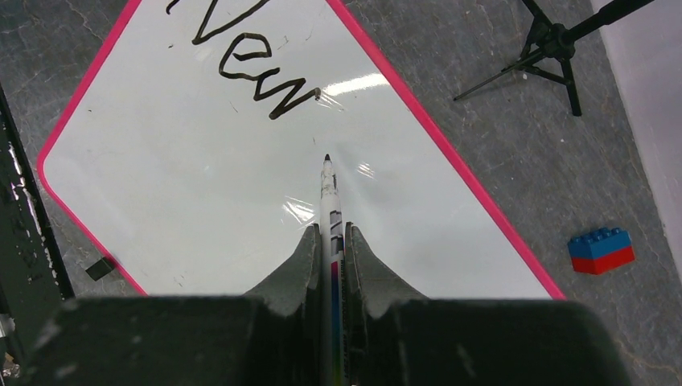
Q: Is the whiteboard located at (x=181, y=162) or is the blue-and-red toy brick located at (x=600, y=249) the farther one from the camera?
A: I think the blue-and-red toy brick.
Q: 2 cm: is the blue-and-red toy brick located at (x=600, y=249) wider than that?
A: yes
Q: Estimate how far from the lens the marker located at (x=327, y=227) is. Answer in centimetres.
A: The depth is 13.7 cm.
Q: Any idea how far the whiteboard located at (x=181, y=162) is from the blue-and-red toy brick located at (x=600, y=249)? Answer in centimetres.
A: approx 47.4 cm
